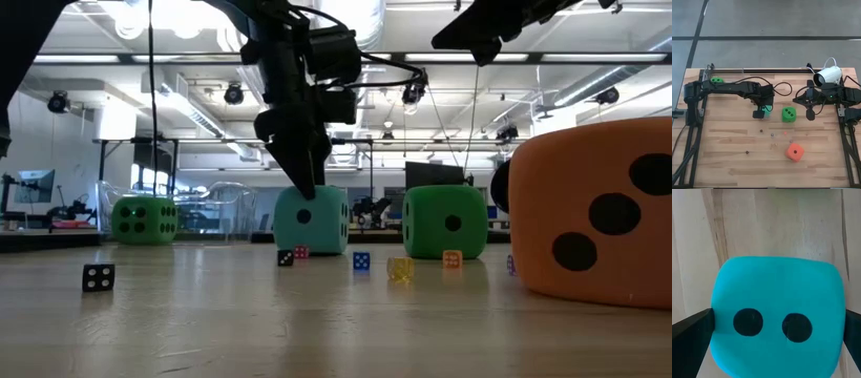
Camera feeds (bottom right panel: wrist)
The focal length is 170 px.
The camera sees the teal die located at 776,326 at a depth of 4.4 inches.
